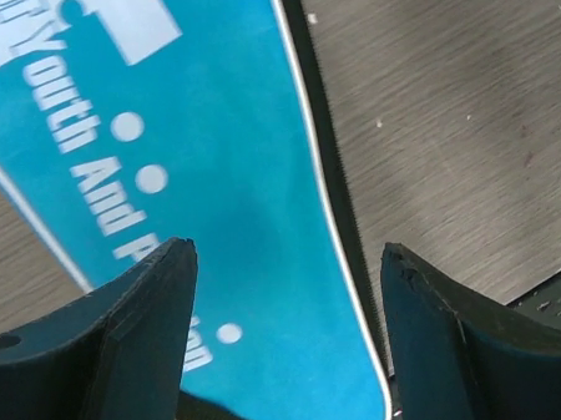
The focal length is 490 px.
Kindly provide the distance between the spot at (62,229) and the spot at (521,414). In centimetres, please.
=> 20.0 cm
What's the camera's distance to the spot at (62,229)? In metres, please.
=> 0.216 m
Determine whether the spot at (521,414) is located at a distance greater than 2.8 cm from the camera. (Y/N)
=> Y
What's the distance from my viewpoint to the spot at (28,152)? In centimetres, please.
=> 20.8 cm
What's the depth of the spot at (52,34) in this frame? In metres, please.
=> 0.202 m
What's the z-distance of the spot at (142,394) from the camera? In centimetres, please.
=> 10.0 cm
